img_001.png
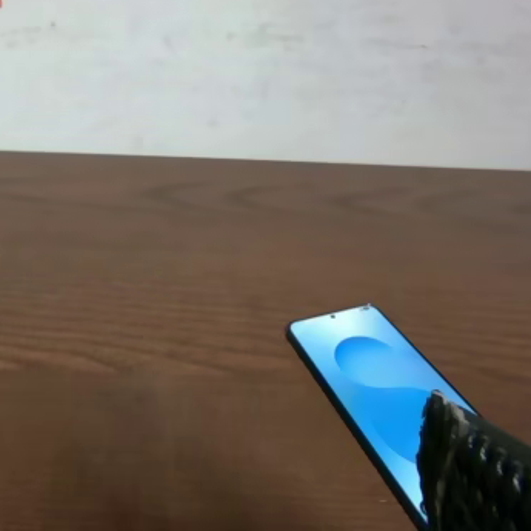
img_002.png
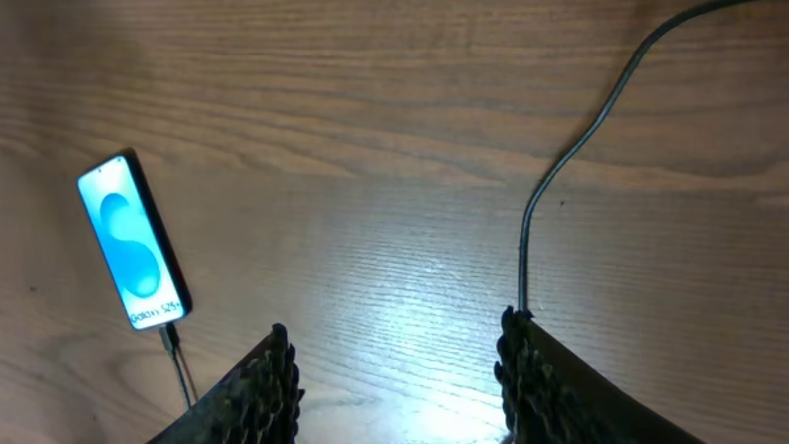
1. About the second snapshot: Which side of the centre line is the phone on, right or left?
Left.
